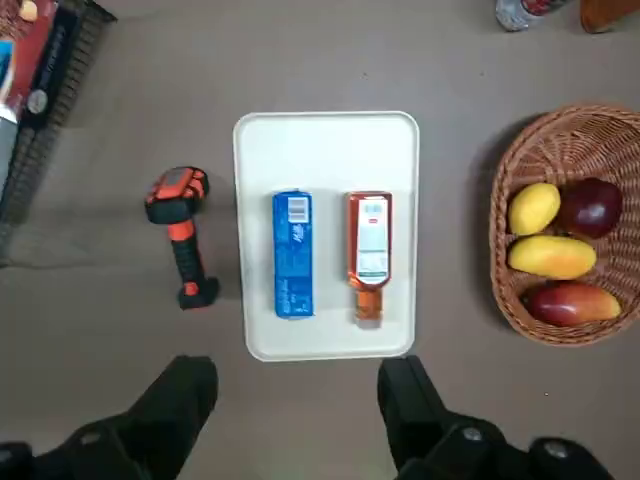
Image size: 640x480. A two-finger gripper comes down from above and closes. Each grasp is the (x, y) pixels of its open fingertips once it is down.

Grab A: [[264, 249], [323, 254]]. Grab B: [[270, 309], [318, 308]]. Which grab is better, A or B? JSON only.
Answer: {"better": "A", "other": "off_balance"}

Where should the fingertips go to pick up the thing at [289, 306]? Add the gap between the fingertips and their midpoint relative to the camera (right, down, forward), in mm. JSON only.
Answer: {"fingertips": [[269, 252], [318, 252]], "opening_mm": 72, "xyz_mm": [-42, 13, 561]}

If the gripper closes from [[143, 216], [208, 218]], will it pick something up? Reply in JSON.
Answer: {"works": true}

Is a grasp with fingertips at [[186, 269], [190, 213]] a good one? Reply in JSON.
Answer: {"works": false, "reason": "too_narrow"}

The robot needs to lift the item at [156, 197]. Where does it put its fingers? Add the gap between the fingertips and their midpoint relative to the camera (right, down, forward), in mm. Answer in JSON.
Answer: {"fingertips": [[167, 240], [205, 237]], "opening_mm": 51, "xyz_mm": [-182, -7, 516]}

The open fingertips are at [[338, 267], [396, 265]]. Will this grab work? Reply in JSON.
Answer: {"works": true}

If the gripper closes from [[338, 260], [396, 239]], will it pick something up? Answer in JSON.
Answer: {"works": true}

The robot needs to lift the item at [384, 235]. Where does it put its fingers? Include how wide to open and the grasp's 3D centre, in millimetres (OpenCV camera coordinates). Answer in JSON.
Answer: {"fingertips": [[341, 261], [393, 260]], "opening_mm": 76, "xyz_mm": [65, 24, 563]}

